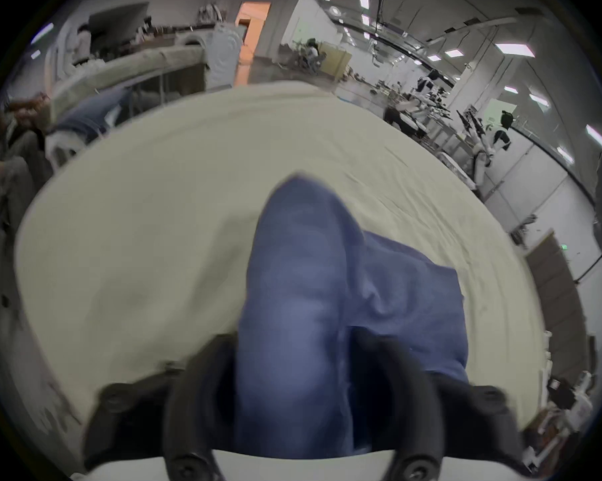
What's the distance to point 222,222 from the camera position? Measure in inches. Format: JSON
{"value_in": 6.1}
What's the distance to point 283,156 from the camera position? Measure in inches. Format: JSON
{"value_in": 9.2}
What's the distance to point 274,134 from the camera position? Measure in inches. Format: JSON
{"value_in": 10.4}
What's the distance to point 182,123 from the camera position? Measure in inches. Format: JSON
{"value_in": 8.8}
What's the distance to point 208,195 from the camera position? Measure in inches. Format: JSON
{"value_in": 6.4}
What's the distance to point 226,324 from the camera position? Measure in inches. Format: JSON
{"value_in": 4.5}
